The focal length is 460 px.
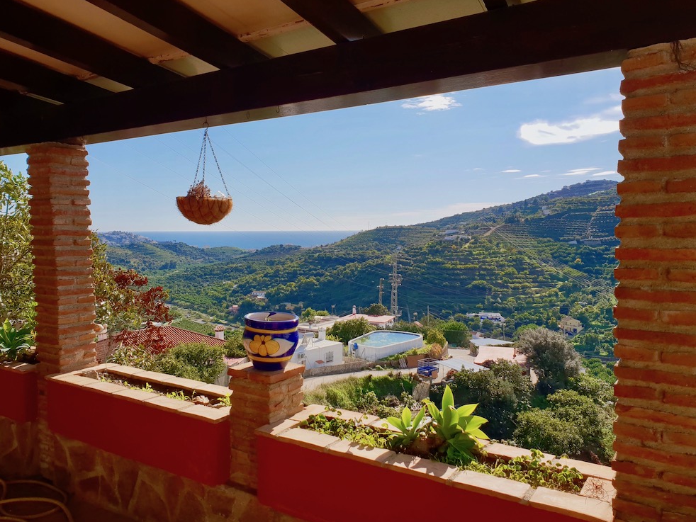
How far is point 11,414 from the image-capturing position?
11.5ft

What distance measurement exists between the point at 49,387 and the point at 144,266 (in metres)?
12.3

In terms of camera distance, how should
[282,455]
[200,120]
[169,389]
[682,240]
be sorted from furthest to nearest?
[169,389]
[200,120]
[282,455]
[682,240]

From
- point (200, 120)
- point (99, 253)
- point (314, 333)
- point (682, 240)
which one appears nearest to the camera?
point (682, 240)

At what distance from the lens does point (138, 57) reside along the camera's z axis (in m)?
2.71

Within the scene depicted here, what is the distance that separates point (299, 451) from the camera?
2.22 meters

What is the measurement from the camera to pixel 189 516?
268 cm

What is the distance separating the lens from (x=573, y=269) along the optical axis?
11.6 m

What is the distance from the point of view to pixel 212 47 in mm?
2292

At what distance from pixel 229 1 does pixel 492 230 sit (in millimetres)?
16080

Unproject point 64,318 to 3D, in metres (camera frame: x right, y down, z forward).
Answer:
(-2.08, 0.42, 3.37)

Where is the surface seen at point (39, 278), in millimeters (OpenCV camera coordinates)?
(-2295, 132, 3408)

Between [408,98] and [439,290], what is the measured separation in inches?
600

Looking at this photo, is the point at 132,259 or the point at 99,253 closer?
the point at 99,253

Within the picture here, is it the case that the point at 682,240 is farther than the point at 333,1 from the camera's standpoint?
No

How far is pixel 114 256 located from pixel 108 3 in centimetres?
818

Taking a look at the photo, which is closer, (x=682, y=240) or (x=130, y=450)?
(x=682, y=240)

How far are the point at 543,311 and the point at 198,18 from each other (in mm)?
11644

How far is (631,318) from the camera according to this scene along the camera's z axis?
1.54m

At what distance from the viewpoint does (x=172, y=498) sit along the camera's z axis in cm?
274

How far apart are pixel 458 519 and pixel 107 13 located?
9.05 ft

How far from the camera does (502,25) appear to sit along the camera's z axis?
5.82 ft

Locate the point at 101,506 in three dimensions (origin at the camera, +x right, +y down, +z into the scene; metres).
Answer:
(-1.65, 1.65, 3.08)
